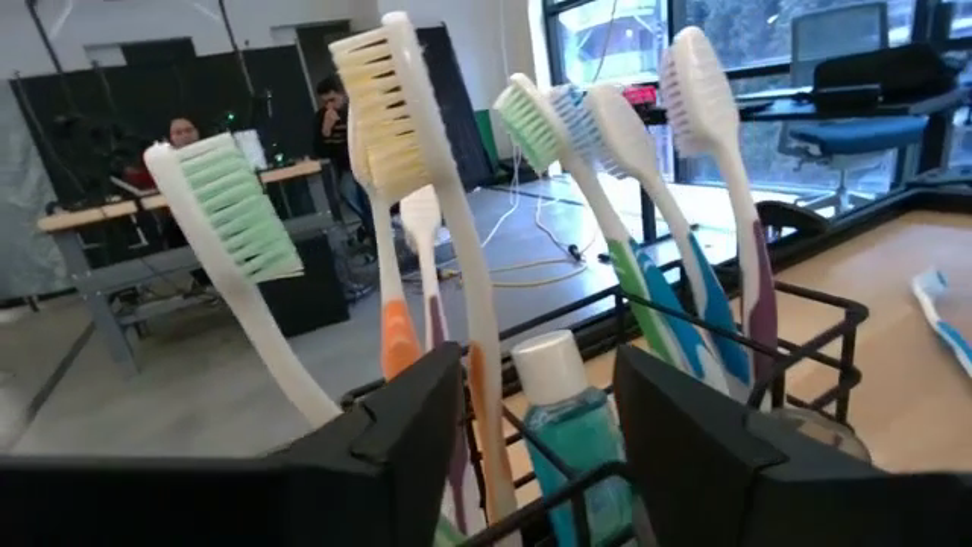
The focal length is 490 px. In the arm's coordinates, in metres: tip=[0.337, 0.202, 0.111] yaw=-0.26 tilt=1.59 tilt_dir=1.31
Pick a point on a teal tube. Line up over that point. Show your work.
Teal tube: pixel (565, 426)
Going straight down, the gripper lands: below the image
Error right in the image: about 0.009 m
Error up in the image: about 0.037 m
Image right, in the arm's axes = (cos(yaw), sin(yaw)) = (cos(-0.26), sin(-0.26)) = (0.966, -0.257)
Image up, in the arm's axes = (-sin(yaw), cos(yaw)) = (0.257, 0.966)
Move = error right * image right + error up * image up = 0.009 * (0.966, -0.257) + 0.037 * (0.257, 0.966) = (0.018, 0.033) m
Target = tip + move = (0.337, 0.202) + (0.018, 0.033) = (0.355, 0.235) m
Length of the move = sqrt(0.018^2 + 0.033^2) = 0.038 m
Lined up to begin with (within 0.02 m)? 0.038 >= 0.02, so no
